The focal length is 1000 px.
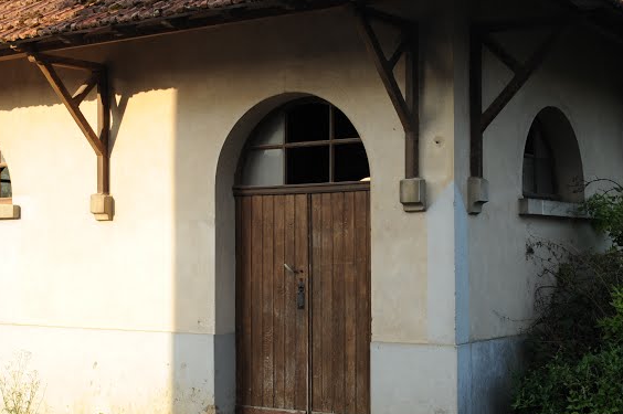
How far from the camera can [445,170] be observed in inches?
284

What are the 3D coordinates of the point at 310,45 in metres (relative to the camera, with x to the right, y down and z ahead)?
(0.00, -1.26, 7.84)

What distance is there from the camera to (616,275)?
7943 mm

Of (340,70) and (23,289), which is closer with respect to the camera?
(340,70)

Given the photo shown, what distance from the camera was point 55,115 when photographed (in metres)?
9.20

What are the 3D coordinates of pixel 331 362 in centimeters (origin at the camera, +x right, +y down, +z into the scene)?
(16, 124, 793)

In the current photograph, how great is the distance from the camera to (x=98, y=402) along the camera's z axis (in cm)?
879

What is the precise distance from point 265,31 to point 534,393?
3.51 meters

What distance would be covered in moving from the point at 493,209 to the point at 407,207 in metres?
0.80

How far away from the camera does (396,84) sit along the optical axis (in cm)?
722

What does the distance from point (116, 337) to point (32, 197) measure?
1.65 m

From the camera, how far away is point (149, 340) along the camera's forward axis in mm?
8538

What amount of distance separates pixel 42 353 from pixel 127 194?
1.73 m

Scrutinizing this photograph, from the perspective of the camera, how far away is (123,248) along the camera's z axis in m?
8.78

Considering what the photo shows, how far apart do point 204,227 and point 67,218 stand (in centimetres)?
153

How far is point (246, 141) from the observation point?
8.51 meters

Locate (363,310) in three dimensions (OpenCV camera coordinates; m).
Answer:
(0.41, 0.81, 7.78)

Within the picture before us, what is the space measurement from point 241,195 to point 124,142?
1212mm

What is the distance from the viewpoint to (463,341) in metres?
7.18

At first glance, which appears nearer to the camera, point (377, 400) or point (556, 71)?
point (377, 400)
